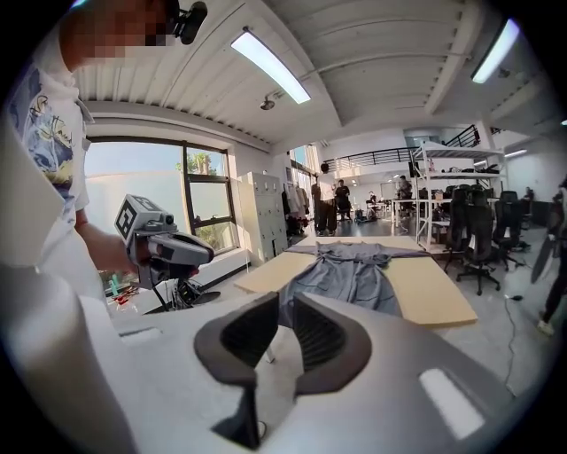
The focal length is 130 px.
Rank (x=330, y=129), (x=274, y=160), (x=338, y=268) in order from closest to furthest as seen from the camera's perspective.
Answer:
(x=338, y=268) → (x=330, y=129) → (x=274, y=160)

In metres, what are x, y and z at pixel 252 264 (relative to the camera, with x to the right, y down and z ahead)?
(-0.683, 0.795, 2.725)

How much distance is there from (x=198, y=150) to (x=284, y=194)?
2.322 meters

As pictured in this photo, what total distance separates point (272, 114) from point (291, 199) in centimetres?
214.0

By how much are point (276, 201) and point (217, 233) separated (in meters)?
1.427

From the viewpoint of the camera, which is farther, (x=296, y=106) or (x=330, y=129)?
(x=330, y=129)

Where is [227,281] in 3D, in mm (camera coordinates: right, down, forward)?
(-1036, 973, 2183)

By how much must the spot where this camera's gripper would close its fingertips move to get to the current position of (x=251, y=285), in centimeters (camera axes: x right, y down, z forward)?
(-16.2, 23.4, 51.4)

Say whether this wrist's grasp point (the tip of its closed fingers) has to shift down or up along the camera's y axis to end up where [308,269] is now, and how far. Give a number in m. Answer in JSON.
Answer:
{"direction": "down", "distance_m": 0.166}

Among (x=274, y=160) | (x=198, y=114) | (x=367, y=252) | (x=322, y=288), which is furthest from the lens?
(x=274, y=160)

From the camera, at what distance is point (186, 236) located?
21.4 cm

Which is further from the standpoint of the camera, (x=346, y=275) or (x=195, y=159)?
(x=195, y=159)

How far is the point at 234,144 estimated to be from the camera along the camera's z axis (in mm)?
2434

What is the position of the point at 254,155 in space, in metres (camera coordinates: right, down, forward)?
(-0.732, -1.713, 2.937)

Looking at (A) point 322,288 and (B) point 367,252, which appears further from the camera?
(B) point 367,252

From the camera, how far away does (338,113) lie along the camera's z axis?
2.047 meters

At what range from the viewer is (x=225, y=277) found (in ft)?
7.385

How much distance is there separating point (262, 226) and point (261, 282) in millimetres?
1897

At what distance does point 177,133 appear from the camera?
4.967 ft

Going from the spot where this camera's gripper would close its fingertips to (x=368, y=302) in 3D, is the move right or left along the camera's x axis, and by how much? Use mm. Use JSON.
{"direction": "right", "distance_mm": 281}

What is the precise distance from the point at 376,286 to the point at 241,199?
8.431 ft

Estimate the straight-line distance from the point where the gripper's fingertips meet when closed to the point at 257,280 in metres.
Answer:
0.613

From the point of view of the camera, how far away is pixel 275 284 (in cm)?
61.1

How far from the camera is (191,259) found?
0.591 ft

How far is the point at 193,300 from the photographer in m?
1.524

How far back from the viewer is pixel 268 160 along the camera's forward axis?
3.394 metres

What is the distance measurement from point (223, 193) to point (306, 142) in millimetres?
2234
